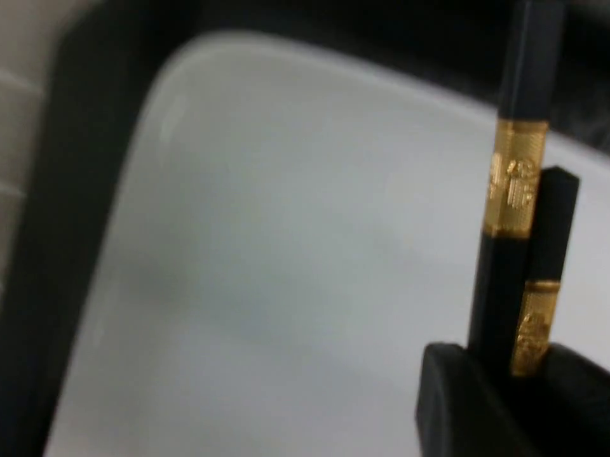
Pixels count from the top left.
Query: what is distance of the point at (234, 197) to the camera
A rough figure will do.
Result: The camera sees the point at (234, 197) at a depth of 0.22 meters.
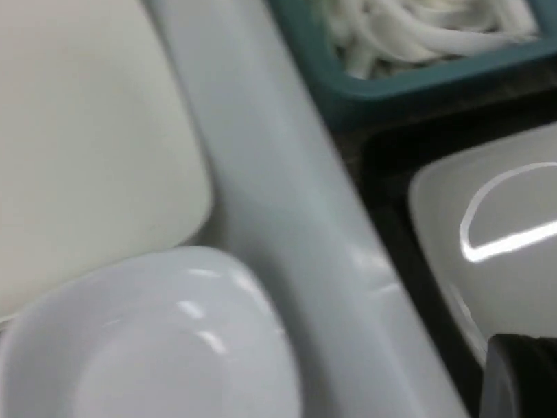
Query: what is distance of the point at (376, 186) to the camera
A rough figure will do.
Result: The camera sees the point at (376, 186) at a depth of 0.45 meters.
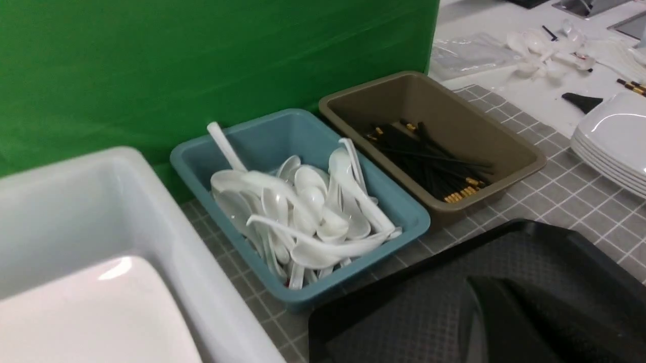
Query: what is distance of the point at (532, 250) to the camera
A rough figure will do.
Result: The camera sees the point at (532, 250) at a depth of 0.64 meters.
